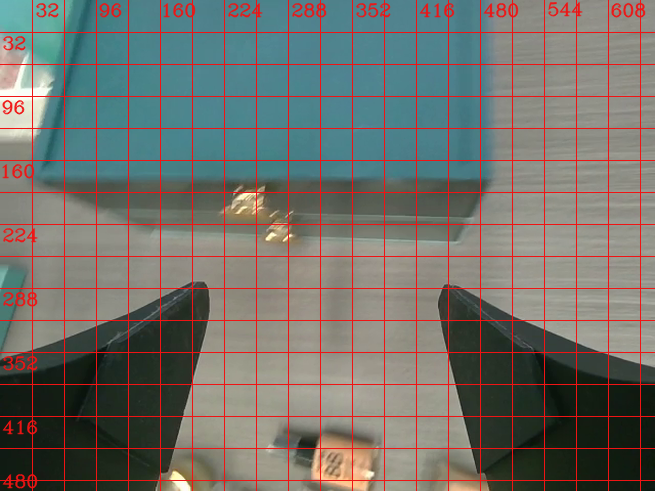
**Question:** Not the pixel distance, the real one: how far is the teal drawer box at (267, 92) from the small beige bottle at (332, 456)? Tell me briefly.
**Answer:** ~0.287m

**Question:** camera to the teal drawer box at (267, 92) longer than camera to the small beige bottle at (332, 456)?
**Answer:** No.

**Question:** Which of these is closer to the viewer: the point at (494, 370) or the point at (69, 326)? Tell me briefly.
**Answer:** The point at (494, 370) is the nearer one.

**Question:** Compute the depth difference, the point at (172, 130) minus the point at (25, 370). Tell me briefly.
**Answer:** The point at (172, 130) is farther by 0.217m.

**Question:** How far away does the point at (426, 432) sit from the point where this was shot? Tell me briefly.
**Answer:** 0.349m, roughly.

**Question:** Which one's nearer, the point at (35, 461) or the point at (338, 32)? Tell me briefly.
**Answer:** Pretty sure it's the point at (35, 461).

